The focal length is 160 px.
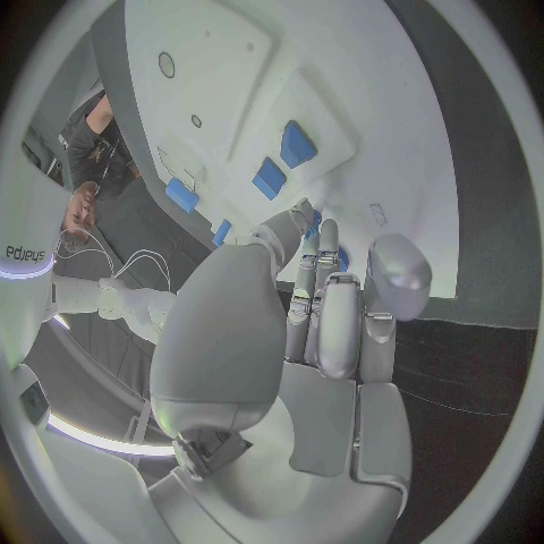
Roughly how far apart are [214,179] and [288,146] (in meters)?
0.145

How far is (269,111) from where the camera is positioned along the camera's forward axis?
82mm

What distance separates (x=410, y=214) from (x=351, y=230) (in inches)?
2.24

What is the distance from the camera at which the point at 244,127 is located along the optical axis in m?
0.104

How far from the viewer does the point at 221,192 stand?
0.670 ft

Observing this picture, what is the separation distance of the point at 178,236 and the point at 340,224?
1.400 m

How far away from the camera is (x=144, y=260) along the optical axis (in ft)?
3.319

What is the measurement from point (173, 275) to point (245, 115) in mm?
1357

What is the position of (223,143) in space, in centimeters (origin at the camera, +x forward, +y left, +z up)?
(12.1, 4.7, 9.8)

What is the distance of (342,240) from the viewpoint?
153mm

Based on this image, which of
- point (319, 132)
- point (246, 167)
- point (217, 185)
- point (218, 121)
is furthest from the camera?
point (217, 185)

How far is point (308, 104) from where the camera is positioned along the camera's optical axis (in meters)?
0.067

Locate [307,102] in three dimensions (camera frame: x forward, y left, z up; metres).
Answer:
(0.066, -0.019, 0.078)

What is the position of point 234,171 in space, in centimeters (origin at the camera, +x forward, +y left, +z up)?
(15.4, 4.4, 9.0)

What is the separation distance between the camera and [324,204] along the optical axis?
0.130 metres

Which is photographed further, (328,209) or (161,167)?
(161,167)

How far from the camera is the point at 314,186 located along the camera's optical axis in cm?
12.1

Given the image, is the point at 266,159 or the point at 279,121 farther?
the point at 266,159

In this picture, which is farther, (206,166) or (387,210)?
(206,166)

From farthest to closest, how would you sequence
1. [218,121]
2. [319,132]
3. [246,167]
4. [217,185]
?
[217,185] > [246,167] > [218,121] > [319,132]

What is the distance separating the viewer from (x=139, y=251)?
3.084 ft

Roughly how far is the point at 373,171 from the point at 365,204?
0.026 m

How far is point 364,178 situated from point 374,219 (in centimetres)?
3.3
